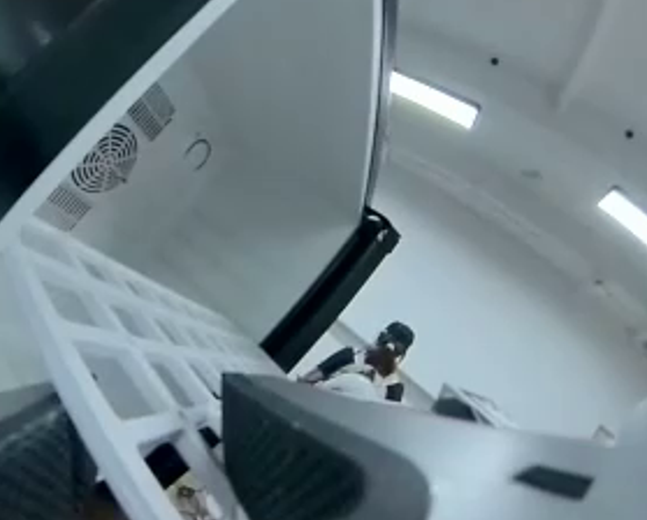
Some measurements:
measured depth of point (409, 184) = 351 centimetres.
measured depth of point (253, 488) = 9 centimetres.
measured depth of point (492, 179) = 314 centimetres.
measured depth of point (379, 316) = 328 centimetres.
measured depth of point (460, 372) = 316 centimetres.
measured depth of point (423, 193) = 348 centimetres.
